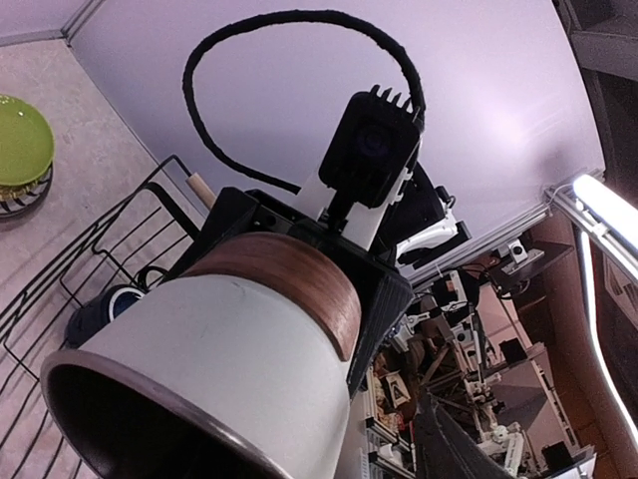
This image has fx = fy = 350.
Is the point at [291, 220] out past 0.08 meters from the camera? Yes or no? yes
